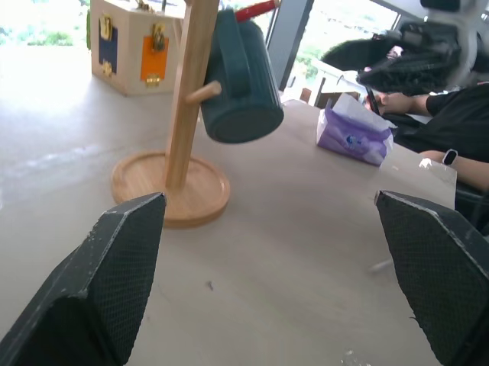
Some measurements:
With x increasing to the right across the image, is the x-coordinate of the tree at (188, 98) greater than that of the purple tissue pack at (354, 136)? No.
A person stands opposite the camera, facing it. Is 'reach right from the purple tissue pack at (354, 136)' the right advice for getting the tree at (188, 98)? Yes.
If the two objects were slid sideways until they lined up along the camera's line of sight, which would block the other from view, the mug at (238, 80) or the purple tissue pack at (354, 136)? The mug.
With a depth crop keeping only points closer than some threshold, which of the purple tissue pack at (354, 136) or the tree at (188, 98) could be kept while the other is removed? The tree.
